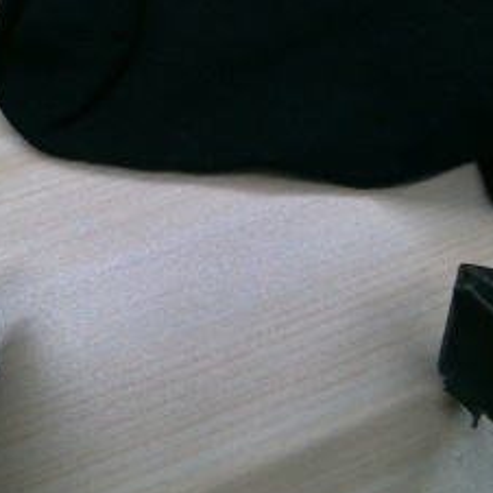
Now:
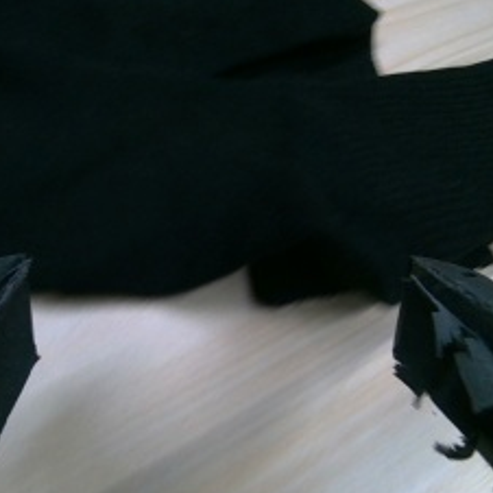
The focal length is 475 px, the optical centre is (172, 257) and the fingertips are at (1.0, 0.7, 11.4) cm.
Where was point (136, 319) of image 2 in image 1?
[346, 210]
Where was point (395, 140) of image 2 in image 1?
out of view
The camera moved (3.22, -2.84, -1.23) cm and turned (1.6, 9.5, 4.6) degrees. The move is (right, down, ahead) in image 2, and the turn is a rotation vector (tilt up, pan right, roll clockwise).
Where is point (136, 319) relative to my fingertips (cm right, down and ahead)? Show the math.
Same point in image 1: (346, 210)
Lens distortion: small
Without the rotation = (346, 210) rotated by (-1.6, -9.5, -4.6) degrees = (257, 215)
Shift in x = 257 − 136 = 121 px
Pixels from centre = 257 − 172 = 85 px
Depth = (focal length × move right − pixels from centre × move ahead) ÷ shift = (475 × 3.22 − 85 × (-1.23)) ÷ 121 = (1529.5 − (-104.55)) ÷ 121 = 1634.05 ÷ 121 = 13.5 cm
Right of the camera = (x − centre x) × depth ÷ focal length = (136 − 172) × 13.5 ÷ 475 = -1.0 cm
Down from the camera = (y − centre y) × depth ÷ focal length = (319 − 257) × 13.5 ÷ 475 = 1.8 cm
From the fingertips = (right, down, depth) − fingertips = (-1.0, 1.8, 13.5) − (1.0, 0.7, 11.4) = (-2.0, 1.1, 2.1) cm
Between the fingers? no
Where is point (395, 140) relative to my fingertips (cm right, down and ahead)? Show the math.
Same point in image 1: out of view, so can't triangulate
Depth by eye ≈ 17.0 cm
Right of the camera = (x − centre x) × depth ÷ focal length = (395 − 172) × 17.0 ÷ 475 = 8.0 cm
Down from the camera = (y − centre y) × depth ÷ focal length = (140 − 257) × 17.0 ÷ 475 = -4.2 cm
From the fingertips = (right, down, depth) − fingertips = (8.0, -4.2, 17.0) − (1.0, 0.7, 11.4) = (7.0, -4.9, 5.6) cm
Between the fingers? no
